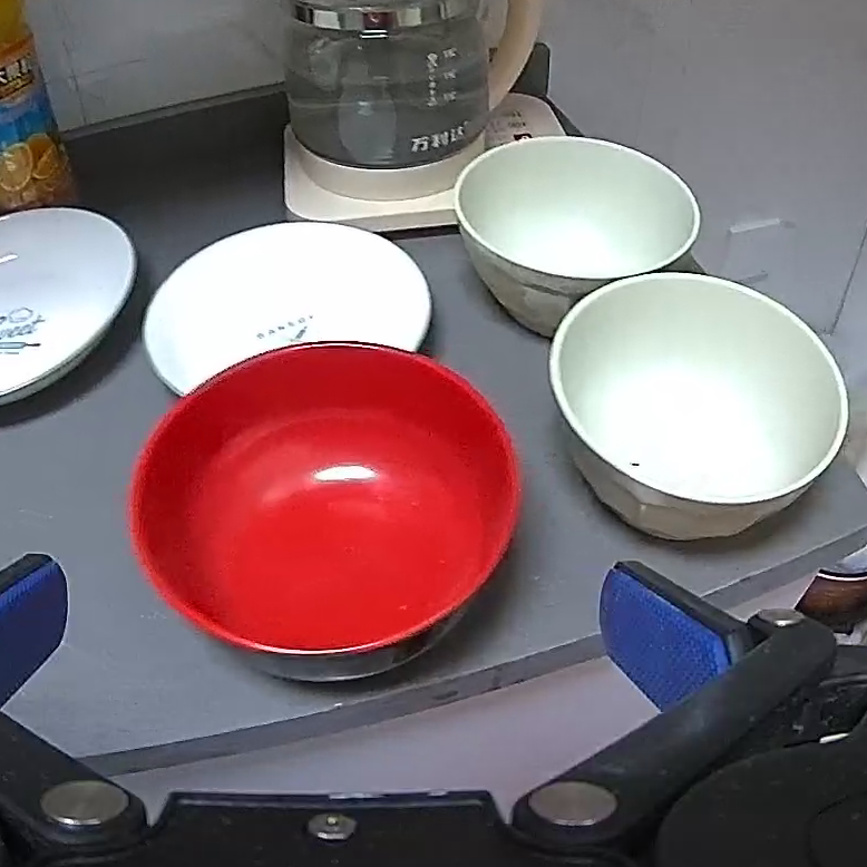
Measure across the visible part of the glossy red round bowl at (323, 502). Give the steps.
Real size ≈ 16.2 cm
Opposite edges: (221, 637), (427, 359)
Apparent size = √((427 - 221)² + (637 - 359)²) = 346 px
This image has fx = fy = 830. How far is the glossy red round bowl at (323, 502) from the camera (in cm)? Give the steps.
Distance from the camera = focal length · real size / apparent size = 830 · 16.2 / 346 = 38.9 cm
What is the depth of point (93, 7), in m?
0.611
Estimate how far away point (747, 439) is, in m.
0.410
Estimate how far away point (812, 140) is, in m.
0.863
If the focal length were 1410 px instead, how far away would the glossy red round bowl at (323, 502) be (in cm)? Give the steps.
Distance from the camera = focal length · real size / apparent size = 1410 · 16.2 / 346 = 66.0 cm
